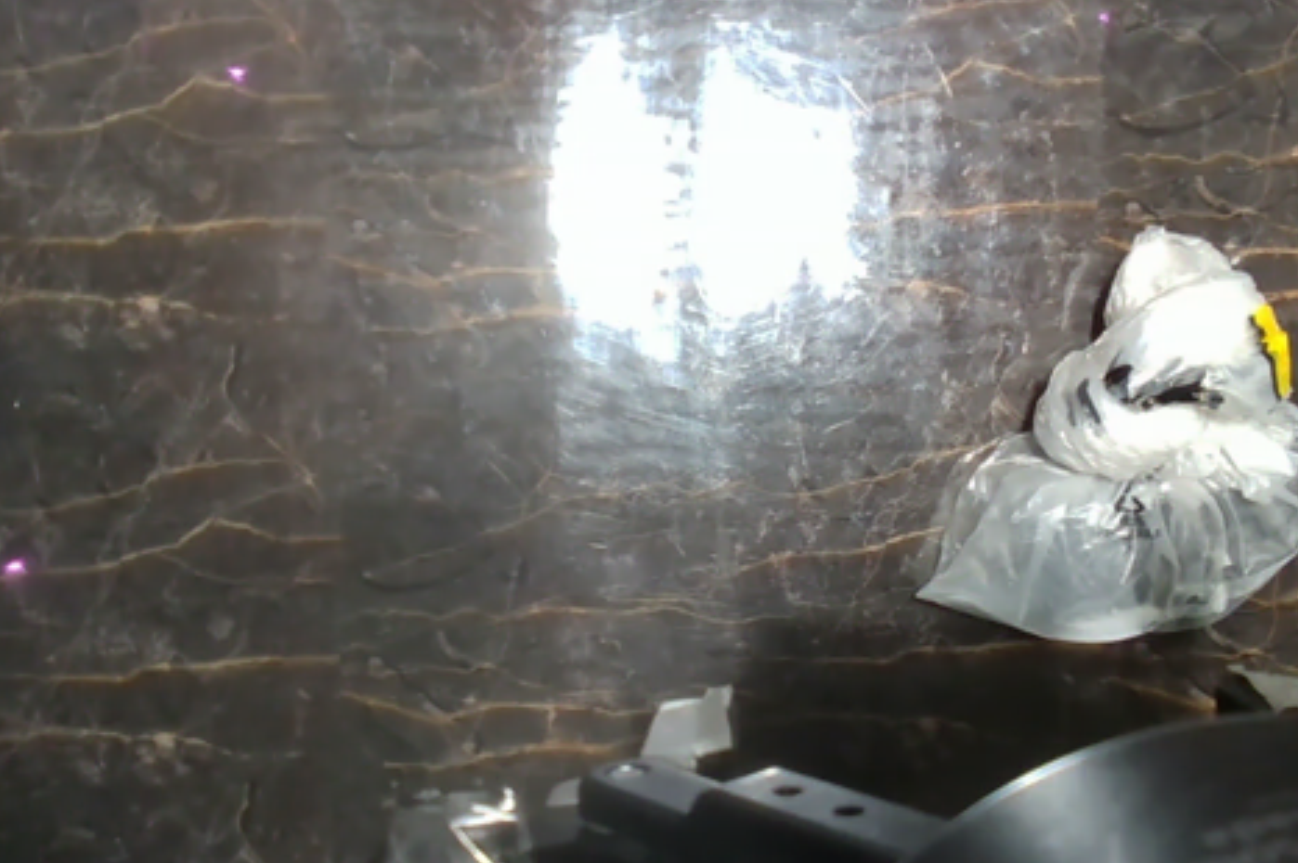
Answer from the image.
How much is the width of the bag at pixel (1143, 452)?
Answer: 12.0 cm
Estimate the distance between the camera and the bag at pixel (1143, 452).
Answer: 36.3 cm
